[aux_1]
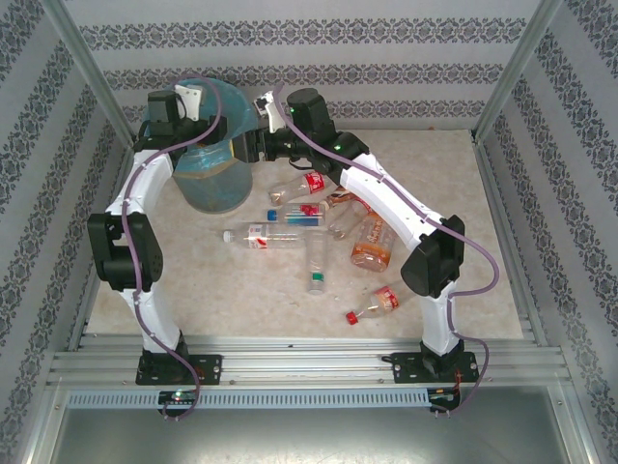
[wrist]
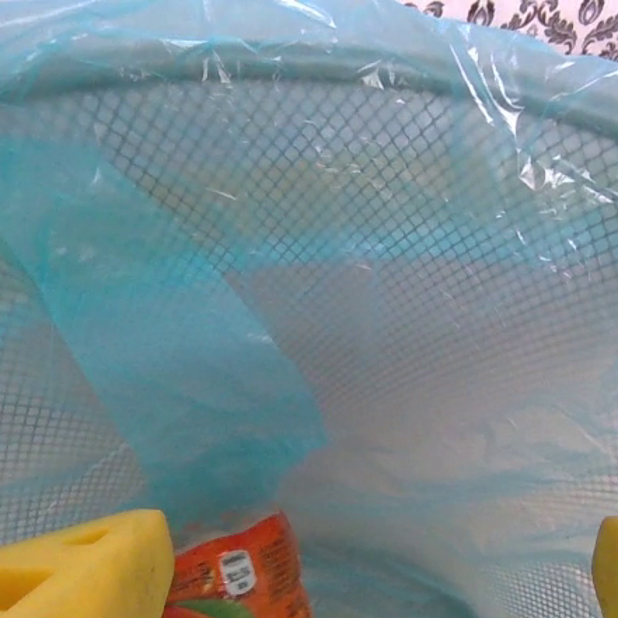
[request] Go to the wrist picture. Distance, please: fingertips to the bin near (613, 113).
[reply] 9.2 centimeters
